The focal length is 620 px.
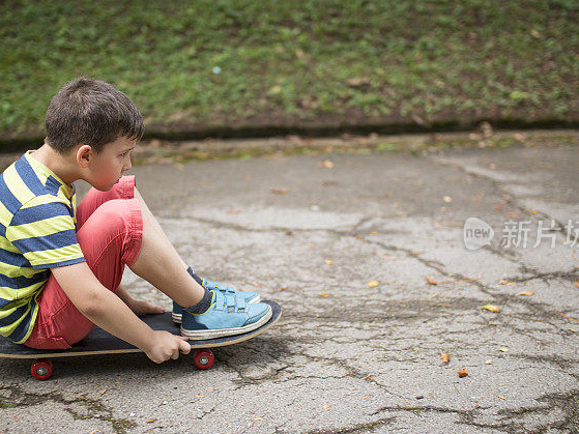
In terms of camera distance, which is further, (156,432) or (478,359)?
(478,359)

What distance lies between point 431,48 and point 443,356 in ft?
17.0

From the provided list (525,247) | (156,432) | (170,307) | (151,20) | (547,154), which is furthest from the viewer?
(151,20)

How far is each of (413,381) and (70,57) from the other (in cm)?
569

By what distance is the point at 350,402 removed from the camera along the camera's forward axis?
7.13ft

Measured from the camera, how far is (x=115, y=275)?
2.20 meters

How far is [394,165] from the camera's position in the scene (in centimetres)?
522

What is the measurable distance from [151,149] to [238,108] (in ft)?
3.19

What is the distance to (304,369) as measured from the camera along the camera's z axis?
2.39 m

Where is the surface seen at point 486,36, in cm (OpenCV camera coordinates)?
(222, -203, 712)

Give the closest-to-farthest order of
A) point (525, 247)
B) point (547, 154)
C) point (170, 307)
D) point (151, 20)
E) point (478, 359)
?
point (478, 359) → point (170, 307) → point (525, 247) → point (547, 154) → point (151, 20)

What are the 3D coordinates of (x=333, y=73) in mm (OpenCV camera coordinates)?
(451, -1497, 6532)

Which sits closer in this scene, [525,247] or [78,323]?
[78,323]

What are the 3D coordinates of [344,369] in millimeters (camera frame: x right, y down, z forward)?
(211, 587, 2390)

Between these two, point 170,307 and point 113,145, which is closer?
point 113,145

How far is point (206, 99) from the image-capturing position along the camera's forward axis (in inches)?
238

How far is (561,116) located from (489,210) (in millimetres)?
2458

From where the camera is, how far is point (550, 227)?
3882 mm

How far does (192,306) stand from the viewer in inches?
90.7

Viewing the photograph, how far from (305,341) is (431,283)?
890 millimetres

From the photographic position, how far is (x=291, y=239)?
3.77 meters

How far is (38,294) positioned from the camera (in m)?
2.17

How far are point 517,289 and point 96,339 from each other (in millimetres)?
2018
